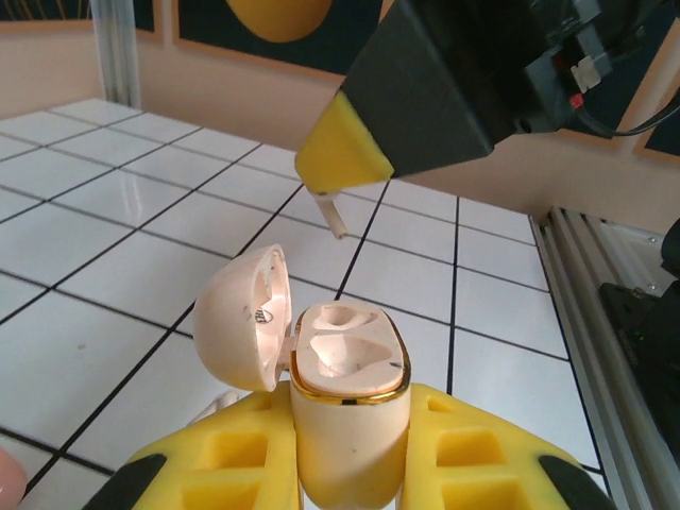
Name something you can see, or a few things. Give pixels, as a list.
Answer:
- charging case (350, 367)

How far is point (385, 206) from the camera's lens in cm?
52.9

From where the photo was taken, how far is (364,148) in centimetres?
14.1

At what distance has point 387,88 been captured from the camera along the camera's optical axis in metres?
0.135

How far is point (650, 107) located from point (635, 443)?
455mm

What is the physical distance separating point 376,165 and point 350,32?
53.5cm

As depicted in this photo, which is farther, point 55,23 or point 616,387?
point 55,23

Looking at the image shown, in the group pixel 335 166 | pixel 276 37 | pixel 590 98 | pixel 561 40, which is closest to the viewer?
pixel 561 40

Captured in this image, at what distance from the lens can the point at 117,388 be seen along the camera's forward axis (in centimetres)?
25.2

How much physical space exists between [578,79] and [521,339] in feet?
0.895

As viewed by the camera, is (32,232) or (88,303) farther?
(32,232)

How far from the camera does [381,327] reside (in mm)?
88

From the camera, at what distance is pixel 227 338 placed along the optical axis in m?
0.066

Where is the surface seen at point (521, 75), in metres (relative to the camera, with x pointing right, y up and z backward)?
(0.059, 0.058, -0.134)

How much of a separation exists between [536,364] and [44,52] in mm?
718

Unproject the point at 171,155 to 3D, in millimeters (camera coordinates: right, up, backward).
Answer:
(-215, 132, -541)

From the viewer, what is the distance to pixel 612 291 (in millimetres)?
432

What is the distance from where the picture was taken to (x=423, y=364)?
312mm
